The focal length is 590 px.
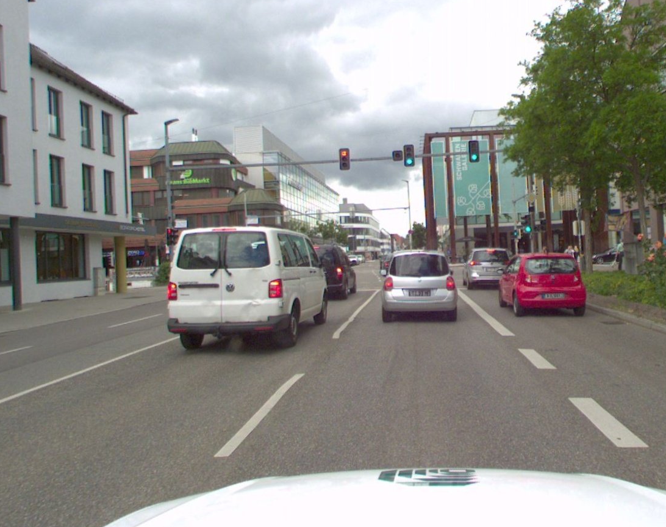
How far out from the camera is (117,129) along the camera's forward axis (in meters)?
35.3

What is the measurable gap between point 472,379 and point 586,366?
167 cm

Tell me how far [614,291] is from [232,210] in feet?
186

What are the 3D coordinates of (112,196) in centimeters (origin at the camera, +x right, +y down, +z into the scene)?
(-1176, -371, 3464)

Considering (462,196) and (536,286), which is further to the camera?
(462,196)

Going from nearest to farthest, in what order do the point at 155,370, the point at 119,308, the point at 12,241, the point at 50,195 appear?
the point at 155,370 < the point at 119,308 < the point at 12,241 < the point at 50,195

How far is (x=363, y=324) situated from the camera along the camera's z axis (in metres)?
12.6

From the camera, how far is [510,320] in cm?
1235

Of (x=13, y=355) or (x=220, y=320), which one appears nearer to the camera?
(x=220, y=320)

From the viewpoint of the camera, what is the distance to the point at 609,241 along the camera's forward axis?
57.7 meters

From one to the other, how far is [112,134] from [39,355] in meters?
26.1

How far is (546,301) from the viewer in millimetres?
12642

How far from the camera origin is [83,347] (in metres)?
11.8

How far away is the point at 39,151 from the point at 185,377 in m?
24.1

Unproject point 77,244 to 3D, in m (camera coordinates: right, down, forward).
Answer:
(-12.53, -1.00, 32.12)

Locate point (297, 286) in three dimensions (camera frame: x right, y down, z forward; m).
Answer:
(-0.51, 0.37, 10.30)

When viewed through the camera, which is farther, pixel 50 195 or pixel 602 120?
pixel 50 195

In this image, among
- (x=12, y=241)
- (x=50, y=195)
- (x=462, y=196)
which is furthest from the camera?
(x=462, y=196)

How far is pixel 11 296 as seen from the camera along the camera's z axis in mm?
26355

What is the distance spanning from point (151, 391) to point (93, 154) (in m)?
28.3

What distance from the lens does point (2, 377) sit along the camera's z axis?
9006 mm

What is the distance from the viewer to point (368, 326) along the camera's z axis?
1223 centimetres

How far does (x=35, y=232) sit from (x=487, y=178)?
1594 inches
